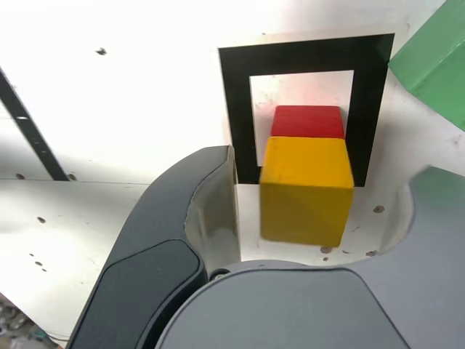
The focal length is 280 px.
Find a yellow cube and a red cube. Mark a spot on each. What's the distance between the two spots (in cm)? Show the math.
Yellow cube: at (304, 188), depth: about 12.2 cm
Red cube: at (307, 121), depth: about 16.7 cm
Difference in the image plane: about 4.0 cm
Depth difference = 16.7 - 12.2 = 4.5 cm
Straight-line distance = sqrt(difference in the image plane^2 + depth difference^2) = sqrt(4.0^2 + 4.5^2) = 6.0 cm
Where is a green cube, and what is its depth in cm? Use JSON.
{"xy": [431, 65], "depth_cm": 12.1}
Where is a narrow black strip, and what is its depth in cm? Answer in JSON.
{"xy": [25, 126], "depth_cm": 24.4}
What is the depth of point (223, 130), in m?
0.21
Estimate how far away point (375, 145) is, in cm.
19.1
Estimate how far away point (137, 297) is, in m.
0.06
